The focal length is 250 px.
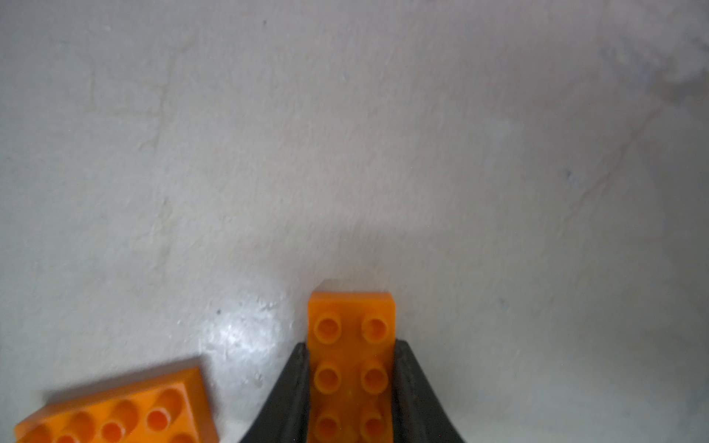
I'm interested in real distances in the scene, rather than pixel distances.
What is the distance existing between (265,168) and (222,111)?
0.025 m

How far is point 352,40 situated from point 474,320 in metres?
0.112

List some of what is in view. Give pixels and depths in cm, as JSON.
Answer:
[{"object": "orange brick", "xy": [351, 311], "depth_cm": 8.9}]

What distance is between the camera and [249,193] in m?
0.095

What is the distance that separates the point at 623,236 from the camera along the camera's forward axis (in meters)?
0.100

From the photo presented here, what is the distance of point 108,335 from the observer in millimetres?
96

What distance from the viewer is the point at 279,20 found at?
9.3 cm

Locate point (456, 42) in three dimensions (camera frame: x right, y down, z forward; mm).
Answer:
(41, -63, 95)

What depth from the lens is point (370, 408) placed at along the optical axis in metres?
0.087

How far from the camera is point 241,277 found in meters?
0.096

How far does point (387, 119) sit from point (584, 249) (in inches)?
3.64

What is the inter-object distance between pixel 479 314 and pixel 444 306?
0.015 meters

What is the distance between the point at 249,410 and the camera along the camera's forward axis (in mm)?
99

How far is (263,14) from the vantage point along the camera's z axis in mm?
93

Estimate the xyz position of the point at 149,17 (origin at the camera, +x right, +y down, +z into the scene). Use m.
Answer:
(-0.074, -0.069, 0.092)
